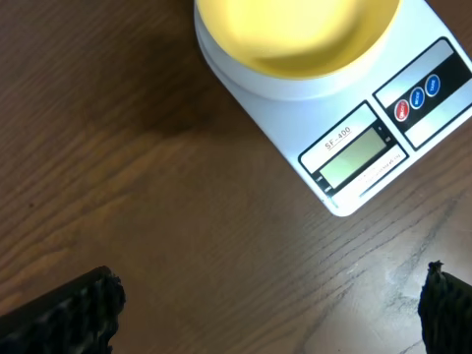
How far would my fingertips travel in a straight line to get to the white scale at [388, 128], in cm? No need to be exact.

Distance is 19cm.

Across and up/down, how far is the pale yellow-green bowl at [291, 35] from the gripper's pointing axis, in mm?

The gripper should go 13mm to the right and 63mm up.

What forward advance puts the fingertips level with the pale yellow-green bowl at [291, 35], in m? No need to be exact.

That'd be 0.17m.

